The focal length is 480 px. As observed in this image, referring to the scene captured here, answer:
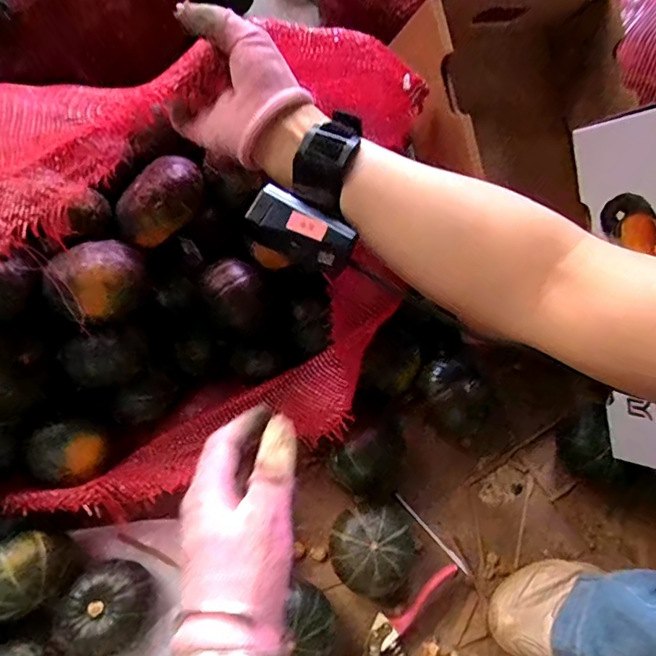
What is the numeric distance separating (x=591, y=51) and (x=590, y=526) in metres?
0.53

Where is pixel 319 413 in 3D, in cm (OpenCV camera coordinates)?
(-0.9, 9.2, 51.1)

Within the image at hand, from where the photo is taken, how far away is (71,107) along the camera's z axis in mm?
500

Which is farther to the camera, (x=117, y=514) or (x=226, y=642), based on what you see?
(x=117, y=514)

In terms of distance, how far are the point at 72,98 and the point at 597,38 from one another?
21.25 inches

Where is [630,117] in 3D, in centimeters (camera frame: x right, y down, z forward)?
(24.7, -17.2, 39.6)

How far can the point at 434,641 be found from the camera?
0.53 m

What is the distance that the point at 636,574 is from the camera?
1.435 ft

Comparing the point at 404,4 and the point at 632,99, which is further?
the point at 404,4

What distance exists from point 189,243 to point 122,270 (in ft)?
0.40

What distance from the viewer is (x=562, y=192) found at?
661 mm

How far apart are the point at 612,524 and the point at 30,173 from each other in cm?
71.4

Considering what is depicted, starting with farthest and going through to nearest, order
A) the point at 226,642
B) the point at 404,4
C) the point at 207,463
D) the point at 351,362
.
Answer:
the point at 404,4
the point at 351,362
the point at 207,463
the point at 226,642

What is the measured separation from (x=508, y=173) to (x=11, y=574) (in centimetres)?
76.1

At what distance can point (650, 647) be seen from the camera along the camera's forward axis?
0.32 metres

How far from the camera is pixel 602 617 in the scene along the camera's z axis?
38.8 cm

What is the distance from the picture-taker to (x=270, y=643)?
22.4cm

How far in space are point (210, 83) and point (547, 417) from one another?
50.2 cm

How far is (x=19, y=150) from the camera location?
44.8 cm

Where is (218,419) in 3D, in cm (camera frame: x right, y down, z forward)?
(-12.9, 10.7, 55.9)

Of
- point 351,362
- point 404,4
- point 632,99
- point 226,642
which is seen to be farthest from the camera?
point 404,4

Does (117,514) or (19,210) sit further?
(117,514)

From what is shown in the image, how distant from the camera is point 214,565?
0.772 ft
